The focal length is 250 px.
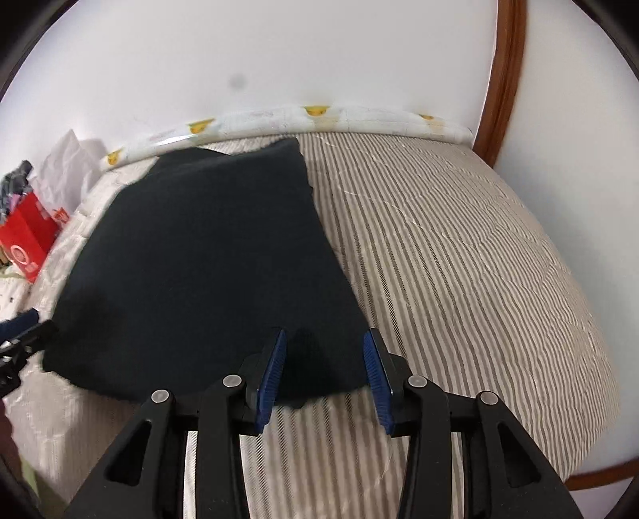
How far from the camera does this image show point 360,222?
0.904 ft

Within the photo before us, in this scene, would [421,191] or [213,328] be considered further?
[421,191]

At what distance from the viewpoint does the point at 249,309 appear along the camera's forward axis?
15.8 centimetres

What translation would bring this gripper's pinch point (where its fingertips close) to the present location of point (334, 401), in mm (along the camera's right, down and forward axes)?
(8, 57, 28)

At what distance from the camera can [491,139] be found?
0.466 meters

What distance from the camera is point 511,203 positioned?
33.0 centimetres

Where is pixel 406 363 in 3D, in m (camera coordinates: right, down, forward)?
(0.033, 0.036, 0.086)

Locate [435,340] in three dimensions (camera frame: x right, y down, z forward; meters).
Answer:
(0.097, 0.060, 0.189)

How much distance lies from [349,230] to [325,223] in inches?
1.10

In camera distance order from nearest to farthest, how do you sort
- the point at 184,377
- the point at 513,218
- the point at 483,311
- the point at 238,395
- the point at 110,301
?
the point at 238,395
the point at 184,377
the point at 110,301
the point at 483,311
the point at 513,218

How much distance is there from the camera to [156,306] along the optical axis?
0.155 meters

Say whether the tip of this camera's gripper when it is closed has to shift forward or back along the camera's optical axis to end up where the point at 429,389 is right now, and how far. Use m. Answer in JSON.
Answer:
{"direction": "back", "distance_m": 0.059}

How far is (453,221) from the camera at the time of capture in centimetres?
28.5

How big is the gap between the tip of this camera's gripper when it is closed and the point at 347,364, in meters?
0.029

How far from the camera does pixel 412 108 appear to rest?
455mm

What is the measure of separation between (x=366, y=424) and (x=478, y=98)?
70.2 cm

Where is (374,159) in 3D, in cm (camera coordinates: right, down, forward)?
(8.7, -18.3, 37.4)

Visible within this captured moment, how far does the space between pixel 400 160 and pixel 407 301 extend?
0.910ft

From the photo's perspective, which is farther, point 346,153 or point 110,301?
point 346,153

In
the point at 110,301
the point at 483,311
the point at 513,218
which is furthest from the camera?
the point at 513,218

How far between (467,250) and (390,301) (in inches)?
5.09

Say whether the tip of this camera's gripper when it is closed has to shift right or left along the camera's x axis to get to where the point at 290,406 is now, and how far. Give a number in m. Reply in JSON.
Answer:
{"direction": "left", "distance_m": 0.023}

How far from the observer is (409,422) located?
6.3 cm

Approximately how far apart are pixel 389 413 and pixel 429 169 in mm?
404

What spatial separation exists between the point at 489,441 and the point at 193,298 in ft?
0.602

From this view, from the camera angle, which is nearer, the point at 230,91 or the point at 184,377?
the point at 184,377

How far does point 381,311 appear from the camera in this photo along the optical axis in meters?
0.207
